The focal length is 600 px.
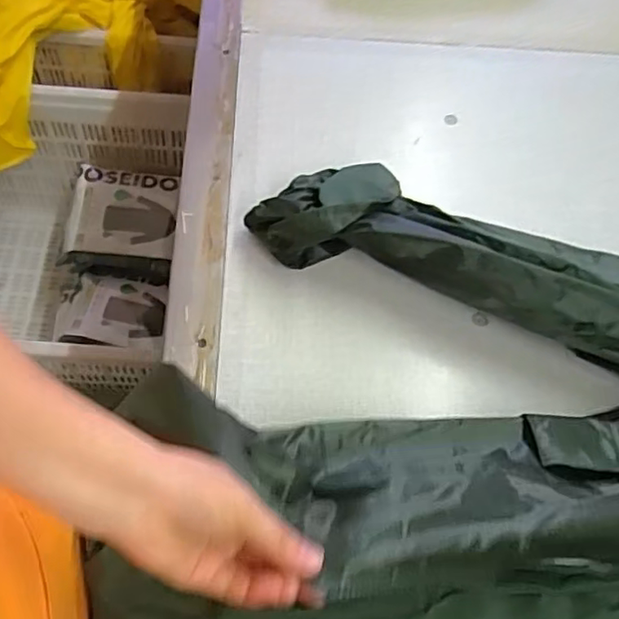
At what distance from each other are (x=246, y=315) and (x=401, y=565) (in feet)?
0.86

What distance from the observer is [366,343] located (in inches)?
21.70

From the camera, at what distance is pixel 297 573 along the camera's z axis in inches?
12.85

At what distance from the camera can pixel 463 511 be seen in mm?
379

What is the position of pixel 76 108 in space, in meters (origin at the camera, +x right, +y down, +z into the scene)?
(-0.475, -0.408, 1.172)

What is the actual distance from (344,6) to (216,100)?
22.2cm

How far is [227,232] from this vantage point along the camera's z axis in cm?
57.9

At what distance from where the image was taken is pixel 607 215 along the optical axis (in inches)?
26.22

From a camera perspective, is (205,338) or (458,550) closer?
(458,550)

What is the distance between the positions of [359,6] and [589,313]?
18.76 inches

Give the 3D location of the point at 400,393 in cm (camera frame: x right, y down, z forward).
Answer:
(7.6, 7.3, 53.4)

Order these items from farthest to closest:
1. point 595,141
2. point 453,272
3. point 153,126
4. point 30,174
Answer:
point 30,174 → point 153,126 → point 595,141 → point 453,272

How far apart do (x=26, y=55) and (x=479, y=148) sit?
896mm

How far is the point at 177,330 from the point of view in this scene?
0.53 metres

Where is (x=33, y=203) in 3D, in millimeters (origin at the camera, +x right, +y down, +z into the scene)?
(-672, -258, 1392)

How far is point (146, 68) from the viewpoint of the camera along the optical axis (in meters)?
1.27

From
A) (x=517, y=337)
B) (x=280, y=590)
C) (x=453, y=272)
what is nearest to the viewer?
(x=280, y=590)

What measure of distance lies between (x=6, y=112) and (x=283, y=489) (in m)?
1.06

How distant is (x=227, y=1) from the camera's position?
732 millimetres

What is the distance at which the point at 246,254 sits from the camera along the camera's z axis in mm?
570

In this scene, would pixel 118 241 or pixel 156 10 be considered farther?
pixel 156 10

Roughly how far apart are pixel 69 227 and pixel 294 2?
0.72 metres

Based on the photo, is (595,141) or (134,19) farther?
(134,19)
